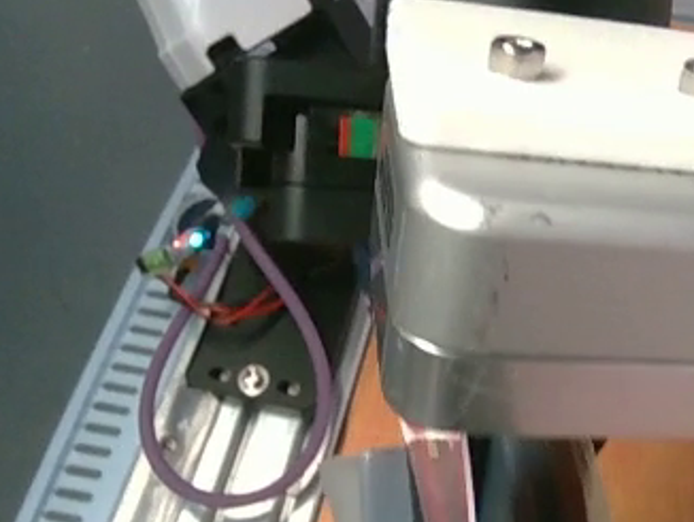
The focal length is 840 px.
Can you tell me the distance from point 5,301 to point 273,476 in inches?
7.01

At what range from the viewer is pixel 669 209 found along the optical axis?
0.071 metres

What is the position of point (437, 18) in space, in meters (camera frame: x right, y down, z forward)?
(0.011, -0.029, 0.102)

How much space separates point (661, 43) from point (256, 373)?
34.6 centimetres

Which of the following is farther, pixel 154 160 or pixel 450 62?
pixel 154 160

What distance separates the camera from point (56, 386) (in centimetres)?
43.8

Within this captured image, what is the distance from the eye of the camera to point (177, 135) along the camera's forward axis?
0.526 meters

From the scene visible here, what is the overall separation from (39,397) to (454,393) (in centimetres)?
39.3

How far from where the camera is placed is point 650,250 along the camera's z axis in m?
0.070

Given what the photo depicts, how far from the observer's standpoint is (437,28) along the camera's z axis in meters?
0.098

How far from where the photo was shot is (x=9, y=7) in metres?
0.599

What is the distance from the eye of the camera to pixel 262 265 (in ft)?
1.434

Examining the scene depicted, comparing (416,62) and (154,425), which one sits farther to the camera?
(154,425)

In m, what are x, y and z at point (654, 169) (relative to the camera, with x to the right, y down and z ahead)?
(0.029, -0.009, 0.076)

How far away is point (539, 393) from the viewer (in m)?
0.080

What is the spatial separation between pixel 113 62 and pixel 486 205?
1.743ft

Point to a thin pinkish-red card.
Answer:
[458, 499]
